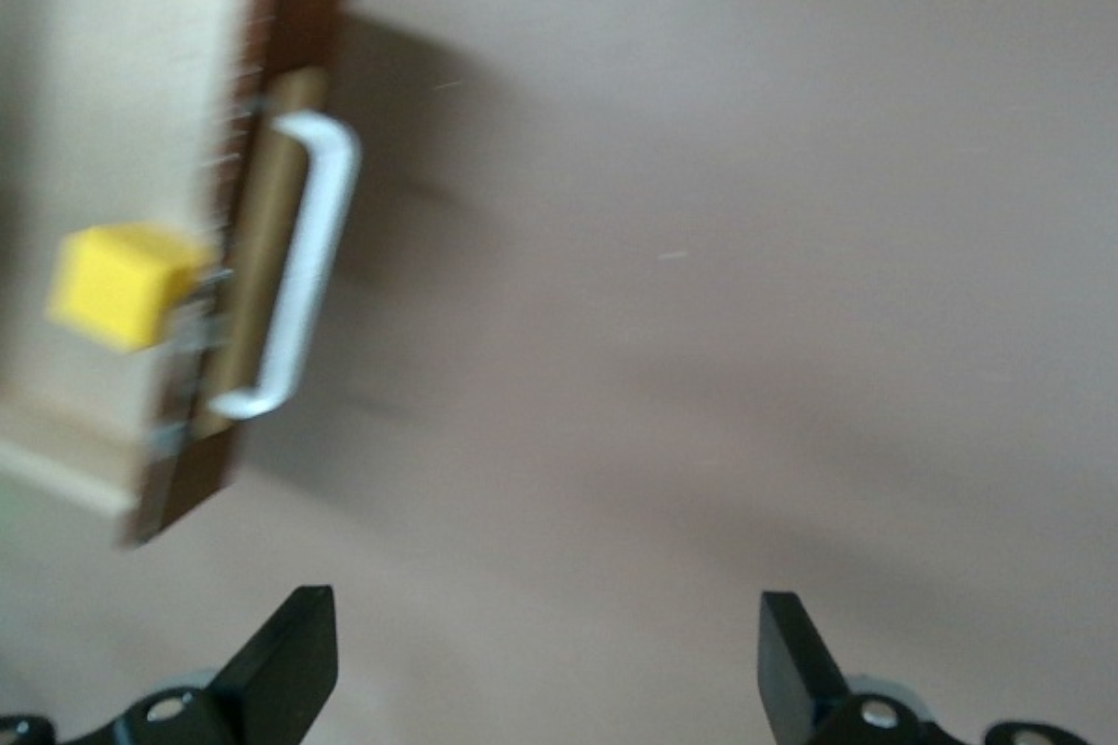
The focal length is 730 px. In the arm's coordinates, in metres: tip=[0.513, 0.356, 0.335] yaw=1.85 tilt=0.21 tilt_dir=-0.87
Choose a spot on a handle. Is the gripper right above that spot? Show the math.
Handle: at (297, 260)
Spot straight below the gripper: (675, 335)
Error right in the image ≈ -0.204 m
Error up in the image ≈ 0.060 m
Image right, in the arm's axes = (cos(yaw), sin(yaw)) = (cos(1.85), sin(1.85)) = (-0.276, 0.961)
Image up, in the arm's axes = (-sin(yaw), cos(yaw)) = (-0.961, -0.276)
Move = error right · image right + error up · image up = -0.204 · (-0.276, 0.961) + 0.060 · (-0.961, -0.276) = (-0.001, -0.213) m
Target = tip + move = (0.513, 0.356) + (-0.001, -0.213) = (0.512, 0.143) m
Length of the move = √((-0.001)² + (-0.213)²) = 0.213 m
Lined up (within 0.02 m)? 0.213 ≥ 0.02, so no
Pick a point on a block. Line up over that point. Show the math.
Block: at (122, 286)
Spot straight below the gripper: (675, 335)
Error right in the image ≈ -0.270 m
Error up in the image ≈ 0.050 m
Image right, in the arm's axes = (cos(yaw), sin(yaw)) = (cos(1.85), sin(1.85)) = (-0.276, 0.961)
Image up, in the arm's axes = (-sin(yaw), cos(yaw)) = (-0.961, -0.276)
Move = error right · image right + error up · image up = -0.270 · (-0.276, 0.961) + 0.050 · (-0.961, -0.276) = (0.026, -0.273) m
Target = tip + move = (0.513, 0.356) + (0.026, -0.273) = (0.539, 0.083) m
Length of the move = √(0.026² + (-0.273)²) = 0.274 m
Lined up before moving (within 0.02 m)? 0.274 ≥ 0.02, so no
